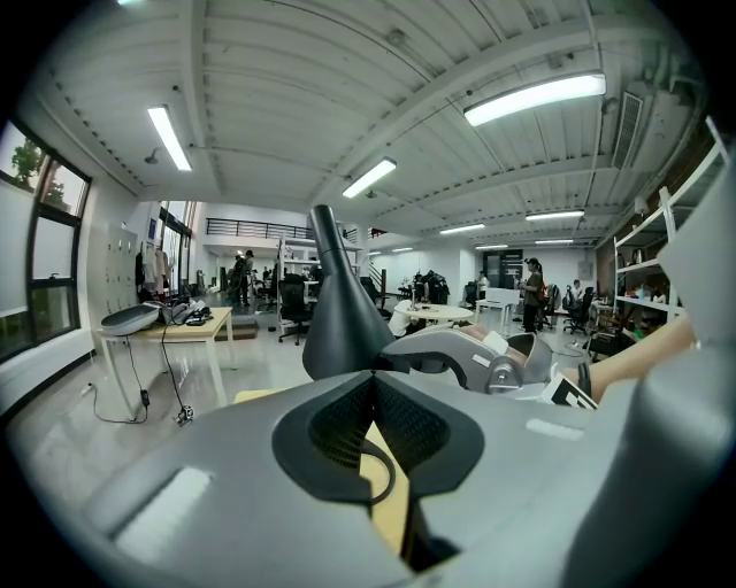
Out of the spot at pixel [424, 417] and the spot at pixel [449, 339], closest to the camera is the spot at pixel [424, 417].
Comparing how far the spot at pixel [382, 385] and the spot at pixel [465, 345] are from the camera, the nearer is the spot at pixel [382, 385].
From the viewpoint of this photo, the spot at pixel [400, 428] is 0.075 meters away.
